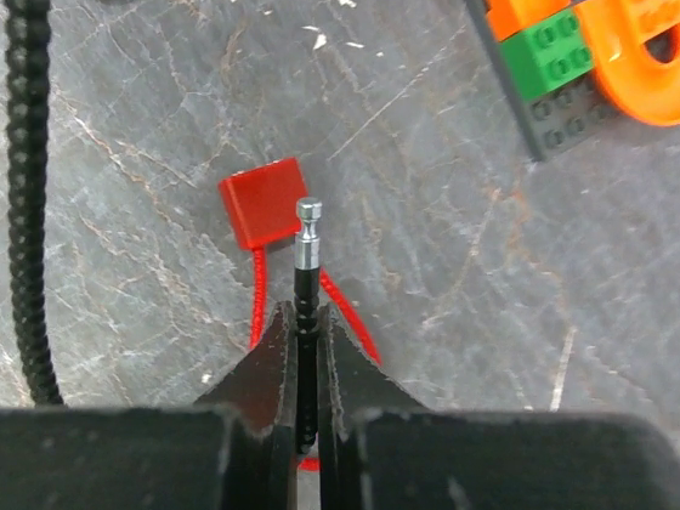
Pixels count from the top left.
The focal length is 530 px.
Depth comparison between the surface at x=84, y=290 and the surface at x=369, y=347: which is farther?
Of the surface at x=84, y=290 and the surface at x=369, y=347, the more remote from the camera is the surface at x=369, y=347.

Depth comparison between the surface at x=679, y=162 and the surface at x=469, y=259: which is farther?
Of the surface at x=679, y=162 and the surface at x=469, y=259, the more remote from the camera is the surface at x=679, y=162.

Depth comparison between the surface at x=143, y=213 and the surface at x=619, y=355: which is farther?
Of the surface at x=143, y=213 and the surface at x=619, y=355, the more remote from the camera is the surface at x=619, y=355.

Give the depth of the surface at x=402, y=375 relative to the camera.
By my estimate, the surface at x=402, y=375 is 256 mm from the camera.

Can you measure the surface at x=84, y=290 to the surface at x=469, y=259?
A straight line from the surface at x=84, y=290 to the surface at x=469, y=259 would be 180 mm long.

